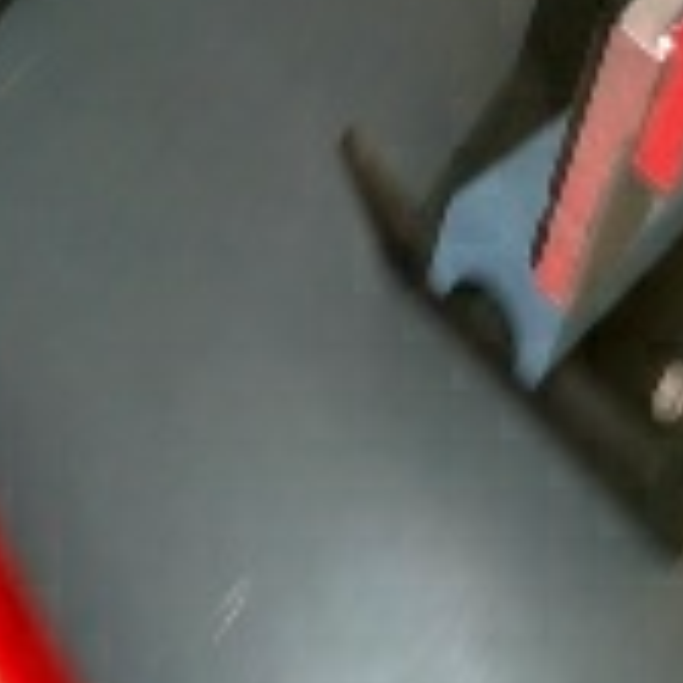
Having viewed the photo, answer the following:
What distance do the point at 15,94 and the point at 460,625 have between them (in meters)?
0.255

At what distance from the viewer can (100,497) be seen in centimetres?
35.3

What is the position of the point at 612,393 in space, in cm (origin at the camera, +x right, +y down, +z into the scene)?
(8.6, 1.2, 31.3)

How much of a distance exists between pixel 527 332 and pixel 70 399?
19.0 cm

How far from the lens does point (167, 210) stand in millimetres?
378

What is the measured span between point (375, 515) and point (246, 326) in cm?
7.2

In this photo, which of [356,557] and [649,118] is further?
[356,557]

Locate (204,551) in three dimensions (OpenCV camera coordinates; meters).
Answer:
(-0.048, 0.055, 0.339)

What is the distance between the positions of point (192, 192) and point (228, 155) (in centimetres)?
1.8

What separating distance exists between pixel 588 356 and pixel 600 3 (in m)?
0.090

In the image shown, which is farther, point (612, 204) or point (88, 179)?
point (88, 179)

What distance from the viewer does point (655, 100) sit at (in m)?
0.103

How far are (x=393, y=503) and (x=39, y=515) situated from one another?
0.436ft

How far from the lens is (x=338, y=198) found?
1.188 feet

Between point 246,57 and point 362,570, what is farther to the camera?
point 246,57

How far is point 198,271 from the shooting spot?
1.206 feet

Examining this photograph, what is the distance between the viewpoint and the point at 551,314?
0.811ft

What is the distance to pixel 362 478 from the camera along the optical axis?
1.091ft

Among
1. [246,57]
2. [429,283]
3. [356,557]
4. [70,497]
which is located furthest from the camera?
[246,57]

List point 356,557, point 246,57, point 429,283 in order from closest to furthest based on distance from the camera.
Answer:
point 429,283
point 356,557
point 246,57

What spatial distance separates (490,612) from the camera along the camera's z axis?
312 millimetres

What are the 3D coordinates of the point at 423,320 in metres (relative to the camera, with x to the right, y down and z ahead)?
(0.029, -0.006, 0.342)

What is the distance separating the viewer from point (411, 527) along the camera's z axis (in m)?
0.324
